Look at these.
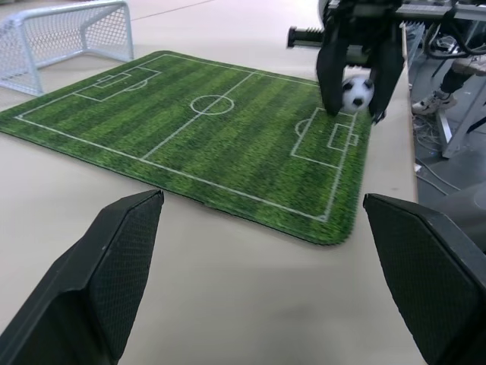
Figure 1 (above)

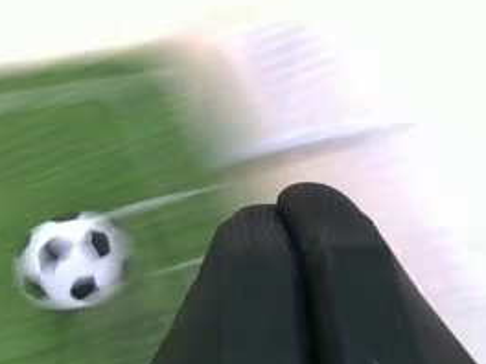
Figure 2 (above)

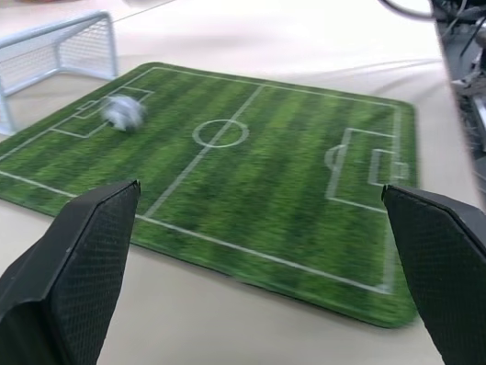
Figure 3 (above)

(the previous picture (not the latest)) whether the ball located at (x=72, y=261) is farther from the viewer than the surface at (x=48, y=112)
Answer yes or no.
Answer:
No.
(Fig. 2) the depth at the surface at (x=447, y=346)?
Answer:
6.6 centimeters.
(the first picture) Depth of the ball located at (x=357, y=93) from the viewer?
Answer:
18.6 centimeters.
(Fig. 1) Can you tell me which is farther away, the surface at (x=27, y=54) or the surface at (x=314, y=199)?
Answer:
The surface at (x=27, y=54).
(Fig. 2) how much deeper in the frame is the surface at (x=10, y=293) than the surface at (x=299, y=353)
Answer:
12.6 centimeters.
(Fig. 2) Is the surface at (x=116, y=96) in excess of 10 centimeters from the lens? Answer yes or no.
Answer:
Yes.
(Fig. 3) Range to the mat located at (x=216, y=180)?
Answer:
19.6 centimeters.
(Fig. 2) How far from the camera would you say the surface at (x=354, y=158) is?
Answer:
23.8 centimeters.
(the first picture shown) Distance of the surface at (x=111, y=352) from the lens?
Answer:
6.6 centimeters.
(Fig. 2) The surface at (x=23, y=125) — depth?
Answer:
22.8 centimeters.
